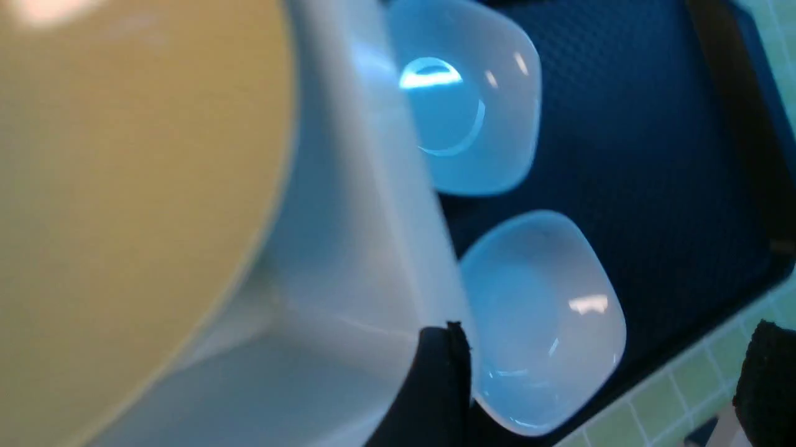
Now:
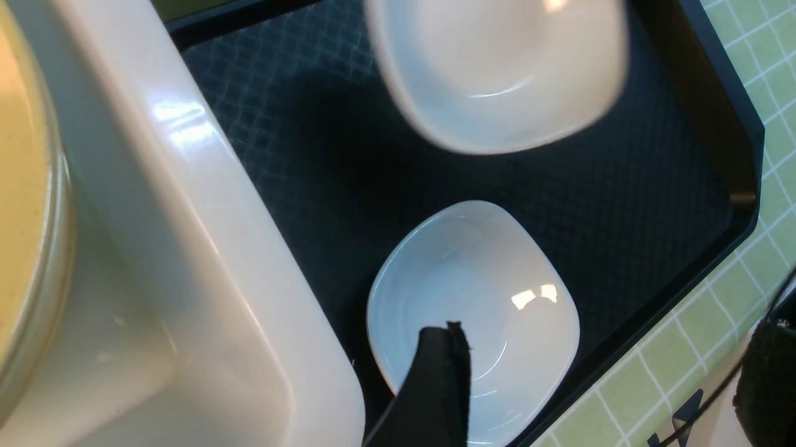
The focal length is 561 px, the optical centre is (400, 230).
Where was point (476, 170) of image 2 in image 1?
[550, 184]
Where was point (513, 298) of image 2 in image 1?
[571, 302]
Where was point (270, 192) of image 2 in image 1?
hidden
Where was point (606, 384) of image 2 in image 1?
[637, 395]
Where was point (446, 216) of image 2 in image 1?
[524, 221]
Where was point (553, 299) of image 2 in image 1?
[606, 310]
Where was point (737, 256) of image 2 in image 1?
[769, 297]
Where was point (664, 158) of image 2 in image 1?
[716, 198]
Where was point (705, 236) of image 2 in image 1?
[743, 275]
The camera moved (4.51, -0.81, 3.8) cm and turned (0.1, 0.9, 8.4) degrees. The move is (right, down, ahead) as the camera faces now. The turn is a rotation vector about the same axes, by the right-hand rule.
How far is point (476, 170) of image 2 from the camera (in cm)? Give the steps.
In image 1: (550, 184)
Lens distortion: small
Corrected for the turn = (550, 184) rotated by (-0.1, -0.9, -8.4) degrees = (532, 164)
Parallax in x = 532 - 476 = 56 px
Pixels from centre = 532 - 400 = 132 px
Depth = (focal length × move right - pixels from centre × move ahead) / parallax = (561 × 4.51 - 132 × 3.8) / 56 = (2530.11 - 501.6) / 56 = 2028.51 / 56 = 36.2 cm
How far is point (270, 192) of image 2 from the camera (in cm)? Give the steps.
In image 1: hidden, so can't triangulate
Depth ≈ 29.8 cm
